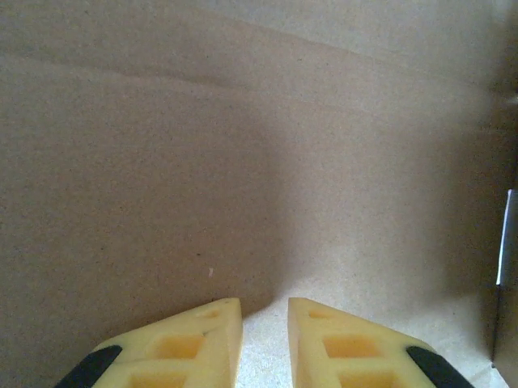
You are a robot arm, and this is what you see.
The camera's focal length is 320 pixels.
* **claw tip to the cardboard @ (200, 153) distance:** 4.9 centimetres
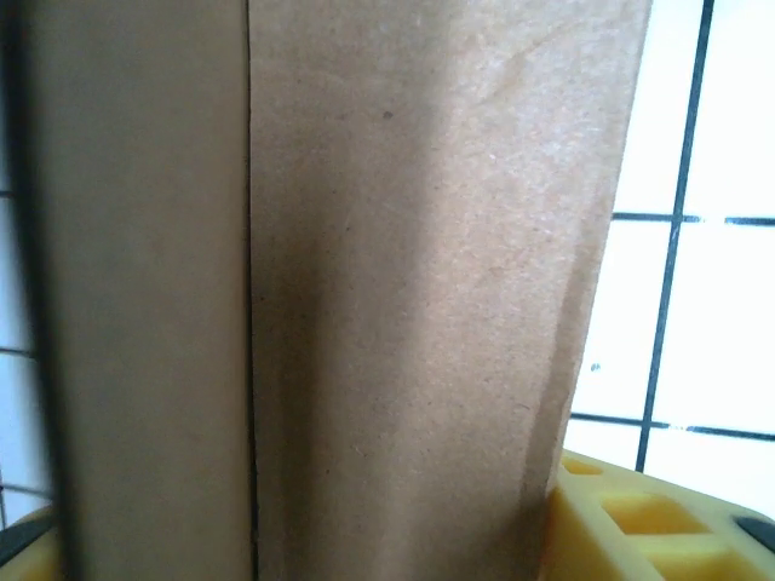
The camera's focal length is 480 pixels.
* **claw tip to the cardboard @ (437, 142) distance:** 6.3 centimetres
